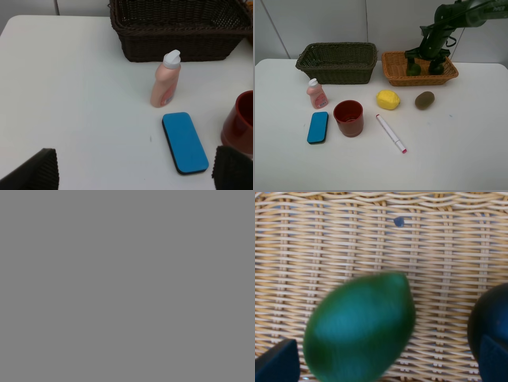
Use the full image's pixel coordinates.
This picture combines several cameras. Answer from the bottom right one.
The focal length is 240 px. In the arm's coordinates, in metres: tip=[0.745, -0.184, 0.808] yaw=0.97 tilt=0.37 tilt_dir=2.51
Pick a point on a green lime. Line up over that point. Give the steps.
Green lime: at (359, 326)
Where the gripper would land: (389, 344)
Offset right in the picture ≈ -0.016 m
Offset up in the picture ≈ 0.011 m
Picture right, in the arm's axes = (cos(yaw), sin(yaw)) = (cos(0.97), sin(0.97)) = (0.565, 0.825)
Picture up, in the arm's axes = (-sin(yaw), cos(yaw)) = (-0.825, 0.565)
Move = offset right × picture right + offset up × picture up = -0.016 × (0.565, 0.825) + 0.011 × (-0.825, 0.565) = (-0.018, -0.007) m
New position = tip + move = (0.745, -0.184) + (-0.018, -0.007) = (0.727, -0.191) m
Length of the move = √((-0.018)² + (-0.007)²) = 0.019 m
Lined up to begin with (within 0.02 m)? 0.019 < 0.02, so yes
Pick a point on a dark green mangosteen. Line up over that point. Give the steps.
Dark green mangosteen: at (489, 322)
Where the gripper would land: (389, 344)
Offset right in the picture ≈ 0.054 m
Offset up in the picture ≈ 0.012 m
Picture right, in the arm's axes = (cos(yaw), sin(yaw)) = (cos(0.97), sin(0.97)) = (0.565, 0.825)
Picture up, in the arm's axes = (-sin(yaw), cos(yaw)) = (-0.825, 0.565)
Move = offset right × picture right + offset up × picture up = 0.054 × (0.565, 0.825) + 0.012 × (-0.825, 0.565) = (0.021, 0.051) m
New position = tip + move = (0.745, -0.184) + (0.021, 0.051) = (0.766, -0.133) m
Length of the move = √(0.021² + 0.051²) = 0.055 m
Lined up to begin with (within 0.02 m)? 0.055 ≥ 0.02, so no
